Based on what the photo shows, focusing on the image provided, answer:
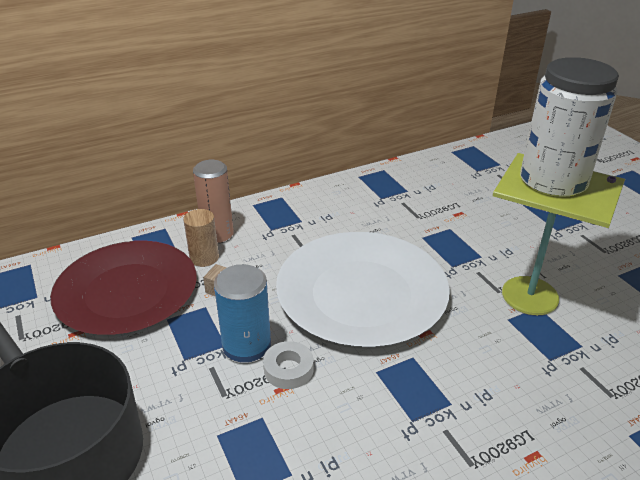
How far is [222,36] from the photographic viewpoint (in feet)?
4.152

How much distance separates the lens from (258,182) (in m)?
1.503

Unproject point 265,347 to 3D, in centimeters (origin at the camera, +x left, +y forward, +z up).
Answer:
(7.2, 83.2, -14.3)

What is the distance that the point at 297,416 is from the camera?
76.6 cm

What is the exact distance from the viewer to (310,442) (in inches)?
28.99

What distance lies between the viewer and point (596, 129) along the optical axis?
2.415 ft

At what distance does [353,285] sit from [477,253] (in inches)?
8.74

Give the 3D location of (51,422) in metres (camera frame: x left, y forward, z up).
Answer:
(0.323, 0.754, -0.219)

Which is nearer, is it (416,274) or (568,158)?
(568,158)

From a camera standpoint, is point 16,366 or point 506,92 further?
point 506,92

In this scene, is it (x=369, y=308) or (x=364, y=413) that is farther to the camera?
(x=369, y=308)

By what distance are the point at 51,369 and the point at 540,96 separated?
669mm

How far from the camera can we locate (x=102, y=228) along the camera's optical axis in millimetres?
1381

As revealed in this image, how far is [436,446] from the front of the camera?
73.2 centimetres

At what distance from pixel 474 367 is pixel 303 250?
32.2 centimetres

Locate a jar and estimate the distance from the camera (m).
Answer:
(568, 125), 0.733 m

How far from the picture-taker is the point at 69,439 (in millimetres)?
735

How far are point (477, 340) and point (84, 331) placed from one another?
540 mm
